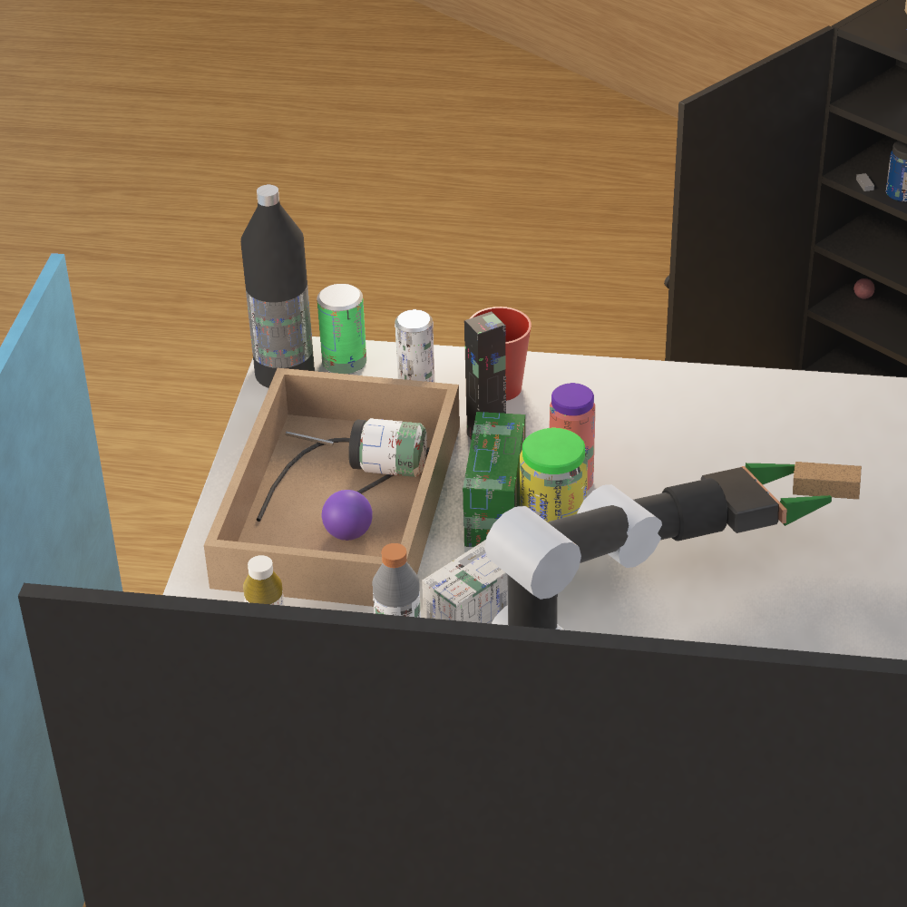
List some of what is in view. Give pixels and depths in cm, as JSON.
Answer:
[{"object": "can", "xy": [414, 346], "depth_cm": 281.6}, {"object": "jar", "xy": [388, 447], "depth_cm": 270.3}]

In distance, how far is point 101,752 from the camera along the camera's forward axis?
7.255ft

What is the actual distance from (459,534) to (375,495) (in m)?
0.14

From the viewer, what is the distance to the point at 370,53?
18.513 feet

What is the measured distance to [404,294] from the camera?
4.72 meters

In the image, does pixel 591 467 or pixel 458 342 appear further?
pixel 458 342

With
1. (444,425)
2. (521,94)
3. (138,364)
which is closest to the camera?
(444,425)

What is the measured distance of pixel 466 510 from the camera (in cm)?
260.4

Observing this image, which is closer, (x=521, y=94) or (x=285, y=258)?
(x=285, y=258)

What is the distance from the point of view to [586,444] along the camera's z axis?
8.747 feet

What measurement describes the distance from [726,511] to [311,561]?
526 millimetres

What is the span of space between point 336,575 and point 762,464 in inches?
22.53

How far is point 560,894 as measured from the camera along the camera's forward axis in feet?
7.38

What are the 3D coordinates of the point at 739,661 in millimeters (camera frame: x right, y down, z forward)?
(282, 205, 1980)

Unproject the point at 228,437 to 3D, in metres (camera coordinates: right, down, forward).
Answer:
(-0.318, -0.022, 2.837)

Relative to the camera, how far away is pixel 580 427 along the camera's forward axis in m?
2.64

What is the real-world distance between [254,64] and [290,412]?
2947 millimetres

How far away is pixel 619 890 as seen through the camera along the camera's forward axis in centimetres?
222.8
